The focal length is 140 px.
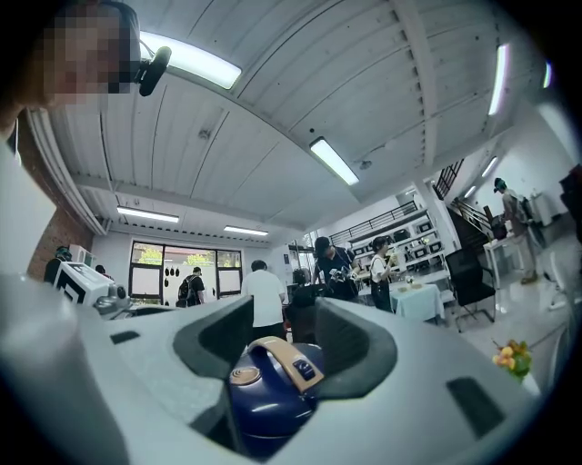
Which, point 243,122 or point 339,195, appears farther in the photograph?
point 339,195

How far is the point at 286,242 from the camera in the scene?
4779 mm

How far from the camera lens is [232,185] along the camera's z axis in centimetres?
223.9

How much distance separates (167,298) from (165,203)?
8.928ft

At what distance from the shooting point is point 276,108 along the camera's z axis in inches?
47.18

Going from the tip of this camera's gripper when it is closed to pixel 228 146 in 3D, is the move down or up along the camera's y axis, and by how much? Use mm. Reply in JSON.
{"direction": "up", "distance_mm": 1155}

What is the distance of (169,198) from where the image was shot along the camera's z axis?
200.1 centimetres

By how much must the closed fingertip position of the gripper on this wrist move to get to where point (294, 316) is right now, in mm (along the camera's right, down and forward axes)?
(100, 679, 966)

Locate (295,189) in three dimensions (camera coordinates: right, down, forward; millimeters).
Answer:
(227, -832, 2615)

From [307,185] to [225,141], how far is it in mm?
1650

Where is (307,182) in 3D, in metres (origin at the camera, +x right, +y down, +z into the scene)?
(0.455, -0.931, 2.462)

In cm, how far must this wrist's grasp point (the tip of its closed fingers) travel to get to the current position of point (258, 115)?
155.7

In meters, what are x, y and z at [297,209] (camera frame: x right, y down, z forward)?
(0.355, -0.557, 3.365)

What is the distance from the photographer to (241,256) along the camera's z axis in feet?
15.489

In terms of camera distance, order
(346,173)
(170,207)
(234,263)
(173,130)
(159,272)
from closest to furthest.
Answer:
(173,130) < (346,173) < (170,207) < (159,272) < (234,263)

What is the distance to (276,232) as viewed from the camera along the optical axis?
452.8 centimetres

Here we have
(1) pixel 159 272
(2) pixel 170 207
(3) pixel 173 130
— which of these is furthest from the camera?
(1) pixel 159 272

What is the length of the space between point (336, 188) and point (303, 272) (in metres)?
3.826

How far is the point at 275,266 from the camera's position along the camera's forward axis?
5200 mm

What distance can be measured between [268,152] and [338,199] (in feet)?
7.004

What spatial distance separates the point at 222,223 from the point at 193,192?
138.3 cm

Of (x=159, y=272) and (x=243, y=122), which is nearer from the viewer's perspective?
(x=243, y=122)

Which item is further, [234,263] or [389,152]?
[234,263]

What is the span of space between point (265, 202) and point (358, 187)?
6.991 feet

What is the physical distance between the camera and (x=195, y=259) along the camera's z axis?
149.56 inches

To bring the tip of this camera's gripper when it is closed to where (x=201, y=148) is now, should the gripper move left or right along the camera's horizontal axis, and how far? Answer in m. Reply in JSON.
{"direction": "left", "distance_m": 1.049}

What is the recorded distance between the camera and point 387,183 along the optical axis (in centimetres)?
273.8
